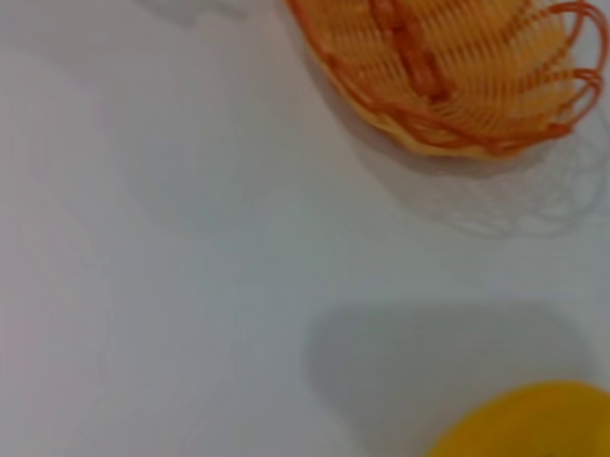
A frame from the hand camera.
For the banana at (537, 440) versus pixel (433, 160), closer to the camera is the banana at (537, 440).
The basket at (451, 54) is at a depth of 31 cm.
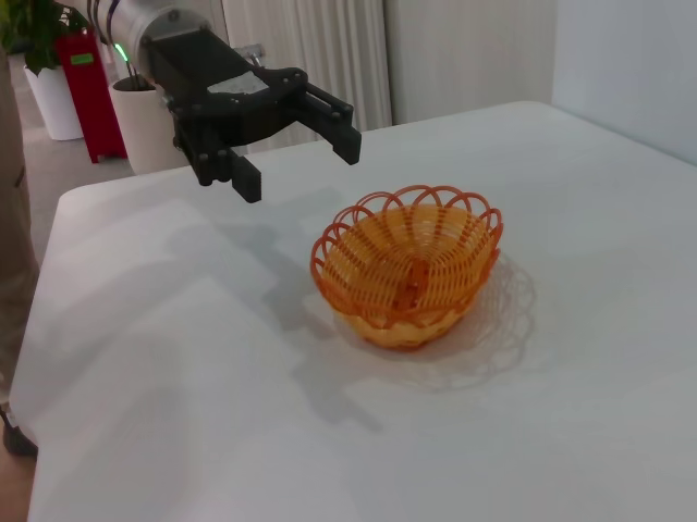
For the white planter at (132, 125) versus pixel (62, 417), closer to the camera is pixel (62, 417).
Pixel (479, 388) is at a depth of 39 cm.
